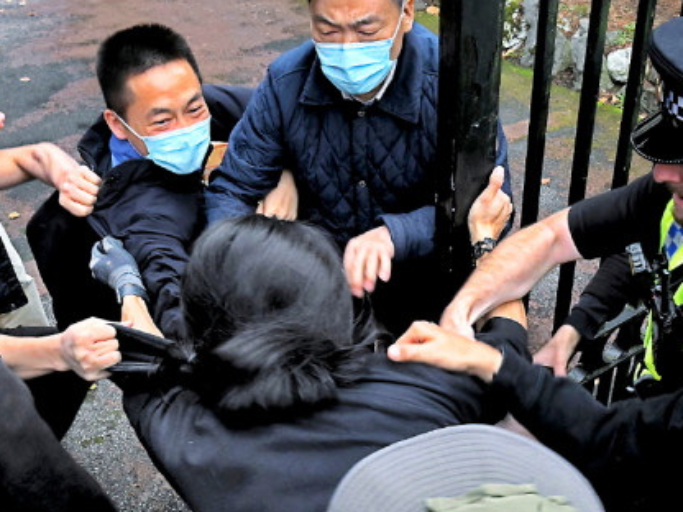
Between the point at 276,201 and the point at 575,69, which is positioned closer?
the point at 276,201

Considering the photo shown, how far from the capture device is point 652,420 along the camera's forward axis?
1.89 metres

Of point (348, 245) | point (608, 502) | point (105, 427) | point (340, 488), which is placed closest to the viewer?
point (340, 488)

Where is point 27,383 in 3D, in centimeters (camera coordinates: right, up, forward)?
(-93, -38, 238)

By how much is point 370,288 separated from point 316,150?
1.97ft

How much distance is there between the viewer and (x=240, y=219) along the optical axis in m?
1.79

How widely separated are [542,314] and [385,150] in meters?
2.25

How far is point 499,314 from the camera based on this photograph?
7.53 ft

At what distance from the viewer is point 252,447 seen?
1.59 metres

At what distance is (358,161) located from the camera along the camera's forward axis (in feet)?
8.72

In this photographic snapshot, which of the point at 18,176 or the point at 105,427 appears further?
the point at 105,427

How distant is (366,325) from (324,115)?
3.32 ft

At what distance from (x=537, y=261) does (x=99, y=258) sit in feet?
4.54

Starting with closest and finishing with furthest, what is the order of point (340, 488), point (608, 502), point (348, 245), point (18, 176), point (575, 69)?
point (340, 488), point (608, 502), point (348, 245), point (18, 176), point (575, 69)

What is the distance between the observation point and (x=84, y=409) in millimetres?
3821

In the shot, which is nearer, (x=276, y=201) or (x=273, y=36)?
(x=276, y=201)

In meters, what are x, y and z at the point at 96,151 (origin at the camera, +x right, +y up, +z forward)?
(-0.85, 0.36, 2.86)

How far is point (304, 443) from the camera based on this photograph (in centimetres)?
158

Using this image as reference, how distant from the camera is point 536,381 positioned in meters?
1.92

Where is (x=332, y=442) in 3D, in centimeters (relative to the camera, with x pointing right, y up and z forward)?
(-2, -38, 159)

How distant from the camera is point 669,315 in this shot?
7.15 feet

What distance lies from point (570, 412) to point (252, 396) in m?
0.84

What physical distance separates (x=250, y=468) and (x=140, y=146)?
58.4 inches
